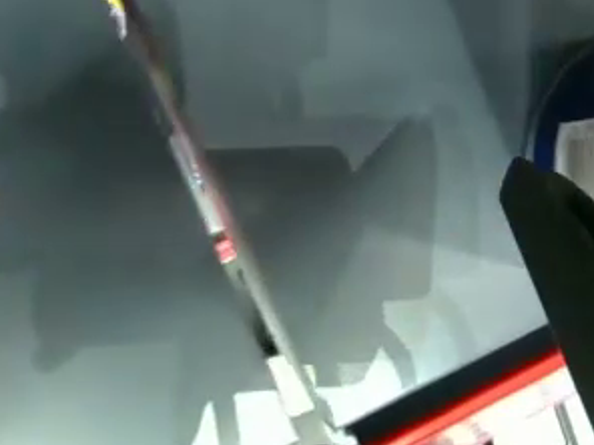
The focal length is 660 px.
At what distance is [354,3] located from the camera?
0.165 meters

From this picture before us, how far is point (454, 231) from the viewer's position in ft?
0.565

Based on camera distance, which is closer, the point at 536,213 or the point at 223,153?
the point at 536,213

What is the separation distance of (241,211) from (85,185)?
0.038 meters

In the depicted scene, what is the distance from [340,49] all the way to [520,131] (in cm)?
5.0

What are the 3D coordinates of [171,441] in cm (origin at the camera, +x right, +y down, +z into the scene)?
(-3.1, 5.3, 15.7)

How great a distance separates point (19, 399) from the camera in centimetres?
14.9

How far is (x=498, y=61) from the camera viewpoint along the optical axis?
6.80 inches

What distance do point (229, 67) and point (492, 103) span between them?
6.7cm

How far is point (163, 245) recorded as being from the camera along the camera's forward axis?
156mm

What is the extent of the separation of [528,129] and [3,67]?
0.131 meters

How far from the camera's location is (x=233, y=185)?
6.29 inches

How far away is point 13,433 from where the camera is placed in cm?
14.9

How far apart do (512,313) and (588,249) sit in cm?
7.4

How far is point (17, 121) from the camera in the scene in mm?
147

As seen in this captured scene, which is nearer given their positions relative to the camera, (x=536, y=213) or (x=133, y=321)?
(x=536, y=213)

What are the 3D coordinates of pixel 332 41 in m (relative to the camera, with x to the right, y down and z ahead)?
(0.008, -0.045, 0.164)

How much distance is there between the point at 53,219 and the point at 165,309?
35 millimetres

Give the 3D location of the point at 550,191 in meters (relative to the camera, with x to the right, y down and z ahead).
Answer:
(0.042, -0.005, 0.118)

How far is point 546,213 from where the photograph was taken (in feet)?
0.384

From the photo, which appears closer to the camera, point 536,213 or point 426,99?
point 536,213
